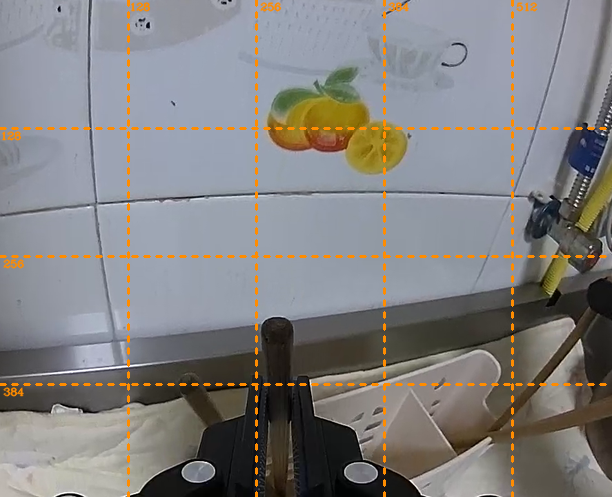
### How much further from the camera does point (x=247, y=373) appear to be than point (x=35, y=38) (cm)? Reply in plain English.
Estimated 14.6 cm.

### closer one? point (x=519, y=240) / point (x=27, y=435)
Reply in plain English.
Looks like point (x=27, y=435).

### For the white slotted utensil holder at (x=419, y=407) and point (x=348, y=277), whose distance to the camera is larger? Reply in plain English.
Point (x=348, y=277), it's more distant.

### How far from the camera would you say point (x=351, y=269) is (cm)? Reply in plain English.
Looks like 32.8 cm.

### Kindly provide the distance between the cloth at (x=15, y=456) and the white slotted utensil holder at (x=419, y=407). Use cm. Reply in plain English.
Around 30.3 cm.

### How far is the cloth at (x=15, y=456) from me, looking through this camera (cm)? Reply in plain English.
Maybe 23.4 cm.

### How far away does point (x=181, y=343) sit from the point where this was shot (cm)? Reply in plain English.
The camera is 29.2 cm from point (x=181, y=343).

